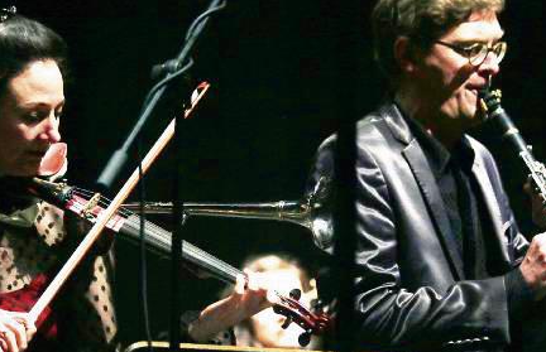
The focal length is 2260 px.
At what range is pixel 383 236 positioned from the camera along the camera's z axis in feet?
16.4

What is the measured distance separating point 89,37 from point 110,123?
29 cm

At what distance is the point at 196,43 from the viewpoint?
3.97 meters

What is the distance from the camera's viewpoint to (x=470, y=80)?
5.31 metres

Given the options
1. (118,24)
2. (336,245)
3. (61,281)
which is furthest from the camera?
(118,24)

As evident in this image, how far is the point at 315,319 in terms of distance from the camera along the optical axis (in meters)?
4.97

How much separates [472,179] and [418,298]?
77cm

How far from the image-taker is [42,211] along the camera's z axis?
549 centimetres

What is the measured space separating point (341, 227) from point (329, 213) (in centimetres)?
162

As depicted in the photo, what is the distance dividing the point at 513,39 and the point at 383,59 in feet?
6.92

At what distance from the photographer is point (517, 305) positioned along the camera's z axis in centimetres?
484

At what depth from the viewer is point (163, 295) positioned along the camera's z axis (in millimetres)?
7532

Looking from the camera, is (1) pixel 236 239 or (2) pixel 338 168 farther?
(1) pixel 236 239

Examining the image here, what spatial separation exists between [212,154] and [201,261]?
2435 millimetres

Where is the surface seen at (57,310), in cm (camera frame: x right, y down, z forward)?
(-51, 32, 535)

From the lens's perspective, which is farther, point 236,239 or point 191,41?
point 236,239

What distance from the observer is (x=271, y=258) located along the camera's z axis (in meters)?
7.27

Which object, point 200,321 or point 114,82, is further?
point 114,82

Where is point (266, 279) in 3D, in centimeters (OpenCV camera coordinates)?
(-2, 23, 512)

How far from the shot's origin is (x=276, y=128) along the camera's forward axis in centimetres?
757

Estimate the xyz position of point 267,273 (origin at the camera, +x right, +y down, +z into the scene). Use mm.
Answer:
(-18, 301, 6986)

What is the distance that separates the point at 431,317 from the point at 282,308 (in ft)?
1.22

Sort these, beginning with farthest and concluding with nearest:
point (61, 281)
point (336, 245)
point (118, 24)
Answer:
point (118, 24), point (61, 281), point (336, 245)
